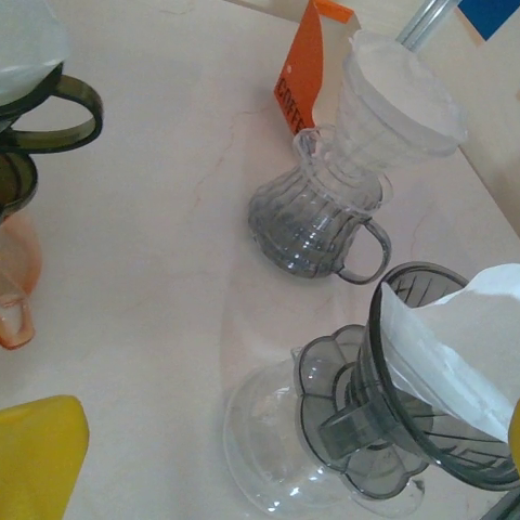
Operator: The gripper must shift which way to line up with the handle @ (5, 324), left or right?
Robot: left
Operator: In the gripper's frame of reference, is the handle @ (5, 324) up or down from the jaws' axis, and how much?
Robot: Down 4.8 centimeters
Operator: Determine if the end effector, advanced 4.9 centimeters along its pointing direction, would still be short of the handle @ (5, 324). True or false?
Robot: True
